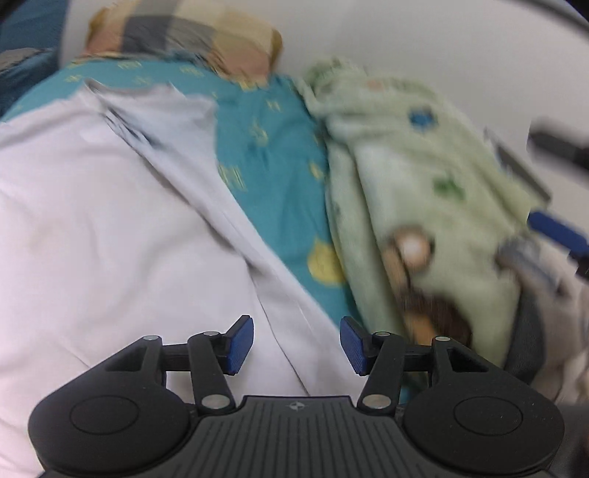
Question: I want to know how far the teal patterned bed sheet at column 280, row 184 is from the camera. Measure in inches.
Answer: The depth of the teal patterned bed sheet at column 280, row 184 is 16.5 inches.

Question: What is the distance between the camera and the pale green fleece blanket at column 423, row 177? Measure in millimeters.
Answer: From the lens, the pale green fleece blanket at column 423, row 177 is about 284 millimeters away.

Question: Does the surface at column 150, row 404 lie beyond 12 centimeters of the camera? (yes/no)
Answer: no

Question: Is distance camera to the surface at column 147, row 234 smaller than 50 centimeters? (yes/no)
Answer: yes

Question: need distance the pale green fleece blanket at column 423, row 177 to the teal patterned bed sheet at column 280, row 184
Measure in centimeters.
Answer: The pale green fleece blanket at column 423, row 177 and the teal patterned bed sheet at column 280, row 184 are 22.0 centimeters apart.

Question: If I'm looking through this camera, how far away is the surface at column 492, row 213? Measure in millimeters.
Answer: The surface at column 492, row 213 sits 269 millimeters from the camera.

